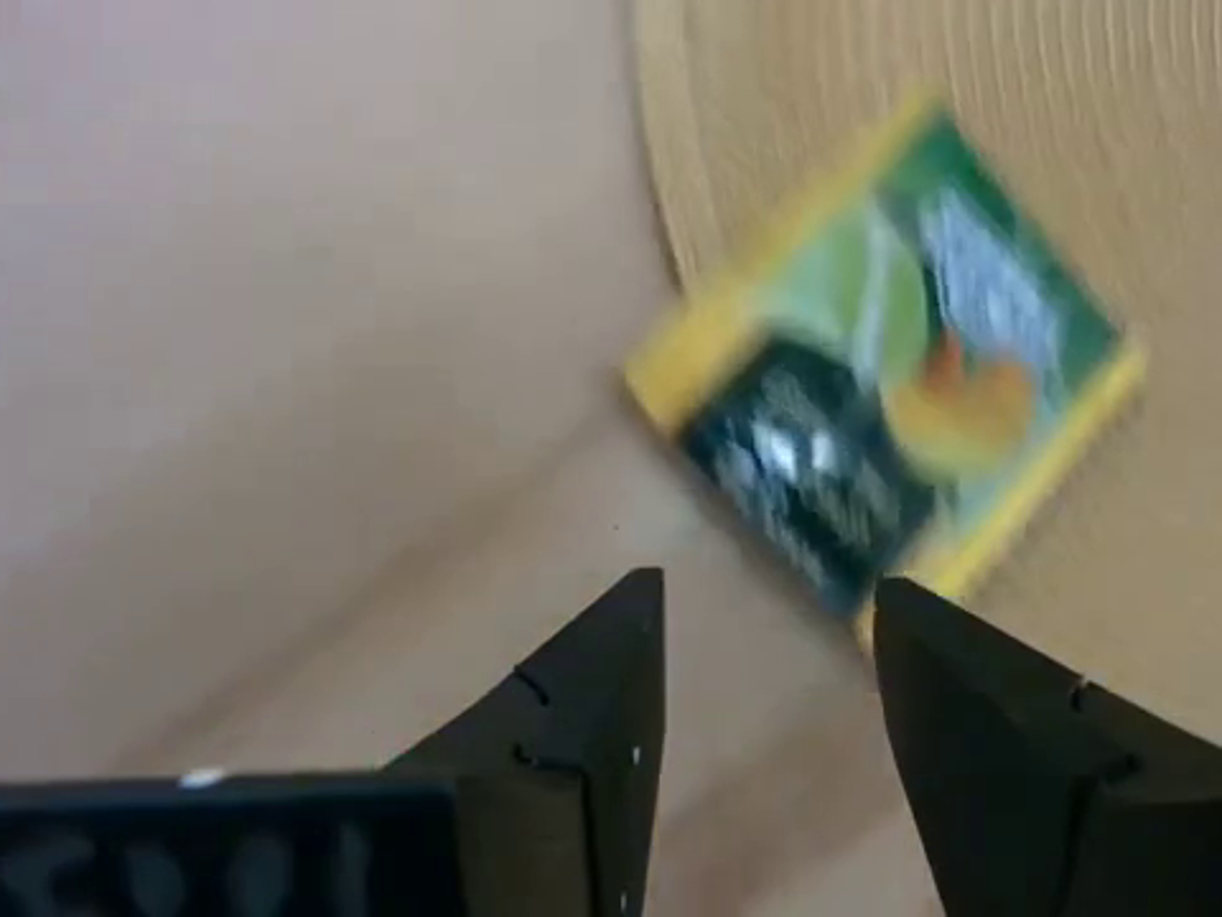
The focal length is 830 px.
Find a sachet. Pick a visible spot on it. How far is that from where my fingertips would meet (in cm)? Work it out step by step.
Where the fingertips would meet: at (783, 610), depth ≈ 11.0 cm
Sachet: at (884, 362), depth ≈ 13.2 cm
Forward = object depth - fingertip depth = 13.2 - 11.0 = 2.2 cm
Right of the fingertips ≈ 1.8 cm
Down from the fingertips ≈ -3.6 cm
Distance = sqrt(forward^2 + right^2 + down^2) = sqrt(2.2^2 + 1.8^2 + (-3.6)^2) = 4.6 cm
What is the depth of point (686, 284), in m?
0.130
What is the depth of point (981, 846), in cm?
7.6
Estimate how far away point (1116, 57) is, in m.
0.155
